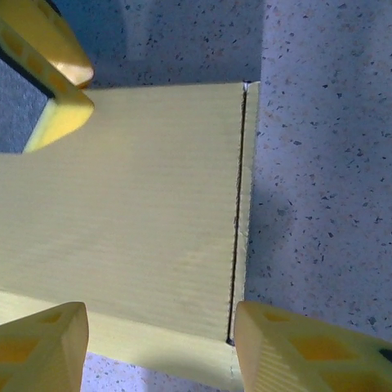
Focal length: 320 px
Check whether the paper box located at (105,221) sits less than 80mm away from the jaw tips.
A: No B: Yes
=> A
